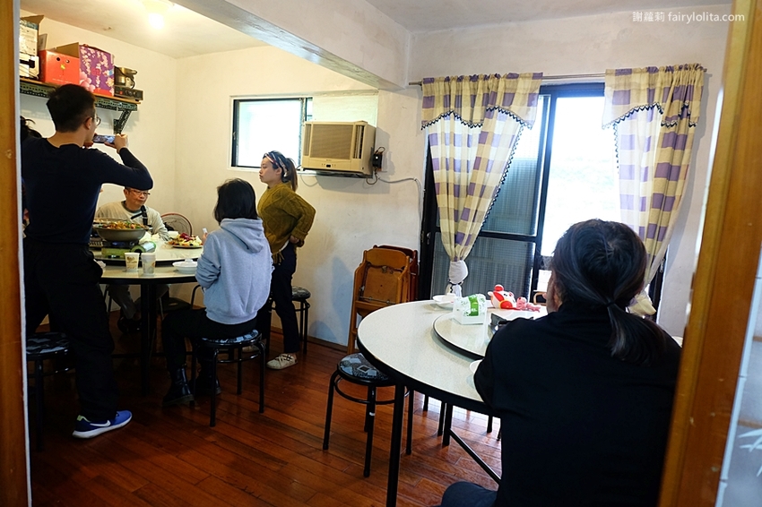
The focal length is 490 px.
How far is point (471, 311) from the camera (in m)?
2.048
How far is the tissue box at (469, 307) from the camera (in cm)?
209.3
